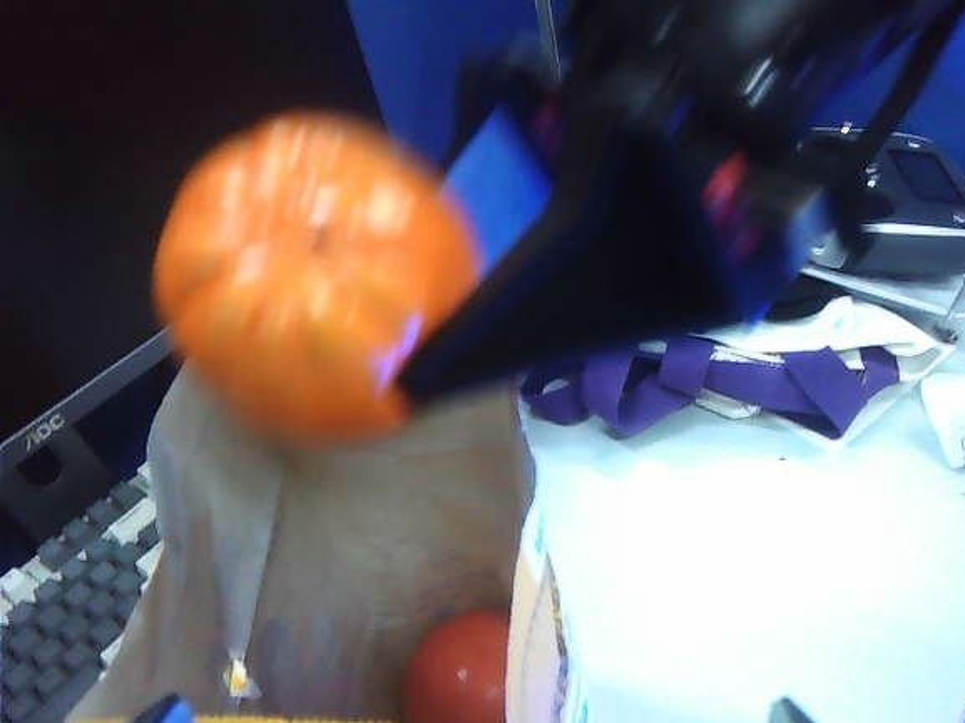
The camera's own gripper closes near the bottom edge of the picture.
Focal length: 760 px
How far ahead, along the approach direction, is the smaller red round fruit at (460, 670) from the gripper fingers? Roughly is fine.
=> About 19 centimeters.
Would you say the smaller red round fruit at (460, 670) is left or right of the gripper?
=> Left.
